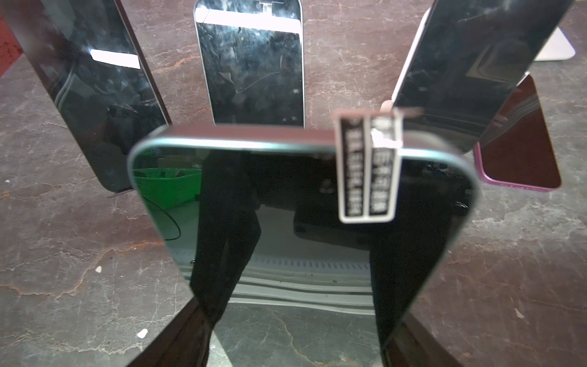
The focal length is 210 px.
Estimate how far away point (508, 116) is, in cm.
23.5
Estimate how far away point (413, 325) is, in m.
0.069
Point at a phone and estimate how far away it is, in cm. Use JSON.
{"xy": [249, 33], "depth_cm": 13.7}
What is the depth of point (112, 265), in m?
0.210
